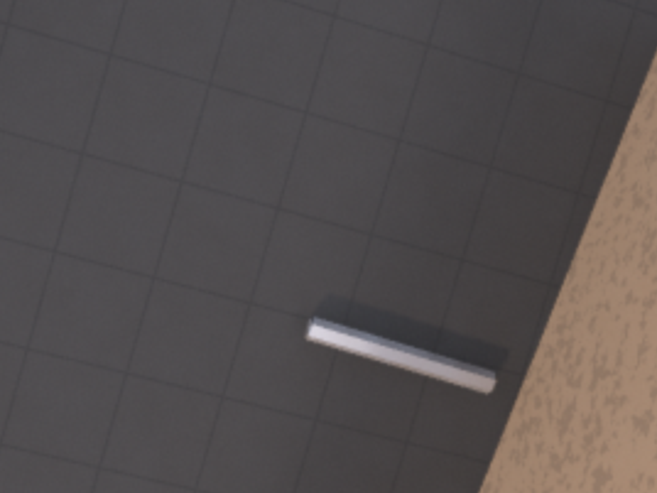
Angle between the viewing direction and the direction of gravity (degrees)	13°
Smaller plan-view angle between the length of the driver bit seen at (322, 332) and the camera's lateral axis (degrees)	19°
